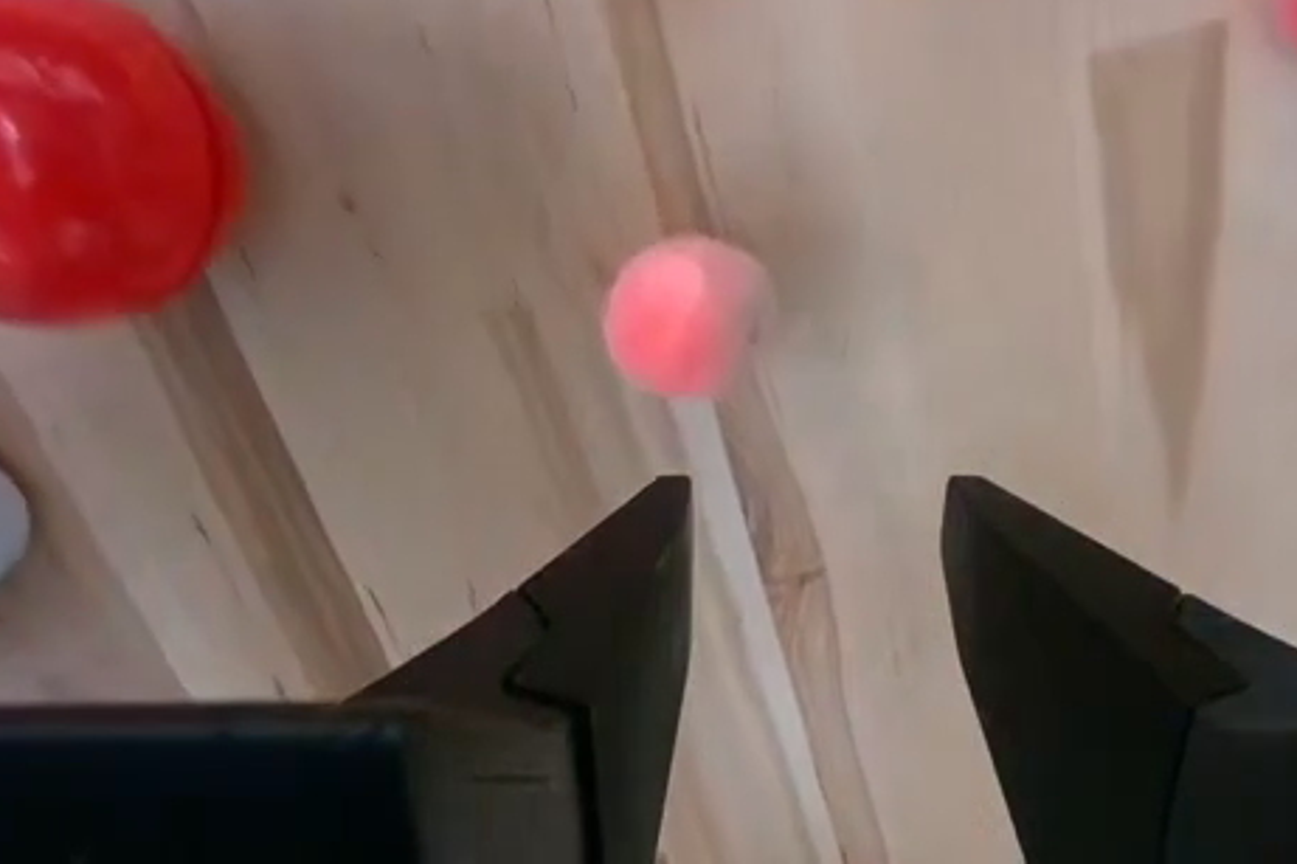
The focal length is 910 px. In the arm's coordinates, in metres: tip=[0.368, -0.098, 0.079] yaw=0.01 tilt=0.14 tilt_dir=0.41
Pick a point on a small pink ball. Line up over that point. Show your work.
Small pink ball: at (685, 313)
Going straight down, the gripper lands at: (754, 352)
Offset right in the picture: about -0.014 m
Offset up in the picture: about 0.011 m
Picture right, in the arm's axes = (cos(yaw), sin(yaw)) = (cos(0.01), sin(0.01)) = (1.000, 0.010)
Picture up, in the arm's axes = (-sin(yaw), cos(yaw)) = (-0.010, 1.000)
Move = offset right * picture right + offset up * picture up = -0.014 * (1.000, 0.010) + 0.011 * (-0.010, 1.000) = (-0.014, 0.011) m
New position = tip + move = (0.368, -0.098) + (-0.014, 0.011) = (0.354, -0.087) m
Length of the move = sqrt((-0.014)^2 + 0.011^2) = 0.018 m
Lined up before moving (within 0.02 m)? 0.018 < 0.02, so yes
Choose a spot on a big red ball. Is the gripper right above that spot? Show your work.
Big red ball: at (29, 142)
Going straight down, the gripper lands at: (754, 352)
Offset right in the picture: about -0.109 m
Offset up in the picture: about 0.044 m
Picture right, in the arm's axes = (cos(yaw), sin(yaw)) = (cos(0.01), sin(0.01)) = (1.000, 0.010)
Picture up, in the arm's axes = (-sin(yaw), cos(yaw)) = (-0.010, 1.000)
Move = offset right * picture right + offset up * picture up = -0.109 * (1.000, 0.010) + 0.044 * (-0.010, 1.000) = (-0.109, 0.043) m
New position = tip + move = (0.368, -0.098) + (-0.109, 0.043) = (0.259, -0.055) m
Length of the move = sqrt((-0.109)^2 + 0.043^2) = 0.117 m
Lined up (within 0.02 m)? 0.117 >= 0.02, so no
